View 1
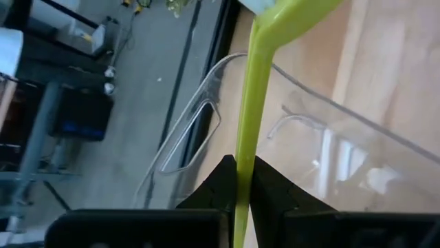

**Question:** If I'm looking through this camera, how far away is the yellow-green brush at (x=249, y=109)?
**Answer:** 7.8 cm

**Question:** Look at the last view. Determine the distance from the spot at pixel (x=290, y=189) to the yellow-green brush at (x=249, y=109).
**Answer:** 2.9 cm

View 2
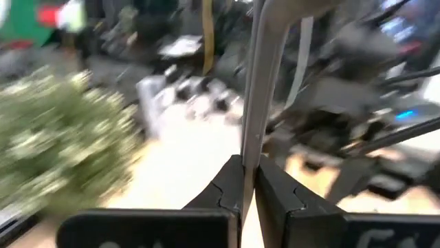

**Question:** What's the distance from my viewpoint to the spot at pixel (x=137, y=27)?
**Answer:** 216.2 cm

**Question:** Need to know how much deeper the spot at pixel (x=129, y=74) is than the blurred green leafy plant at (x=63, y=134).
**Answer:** 332.9 cm

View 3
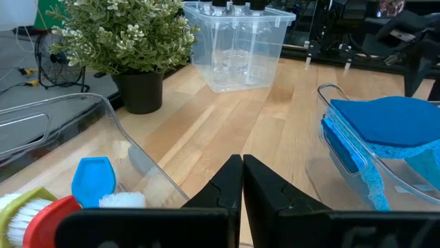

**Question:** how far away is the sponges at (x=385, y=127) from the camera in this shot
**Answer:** 18.2 cm

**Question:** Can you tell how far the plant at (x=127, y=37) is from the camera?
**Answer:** 27.2 cm

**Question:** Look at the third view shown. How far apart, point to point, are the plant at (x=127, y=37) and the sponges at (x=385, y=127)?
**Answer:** 28.9 cm

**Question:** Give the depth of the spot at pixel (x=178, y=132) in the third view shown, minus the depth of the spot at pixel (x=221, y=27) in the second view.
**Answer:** -299.9 cm

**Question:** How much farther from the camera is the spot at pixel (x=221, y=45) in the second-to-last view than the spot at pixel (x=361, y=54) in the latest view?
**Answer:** 276.4 cm

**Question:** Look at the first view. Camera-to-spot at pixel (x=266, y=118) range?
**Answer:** 23.0 cm

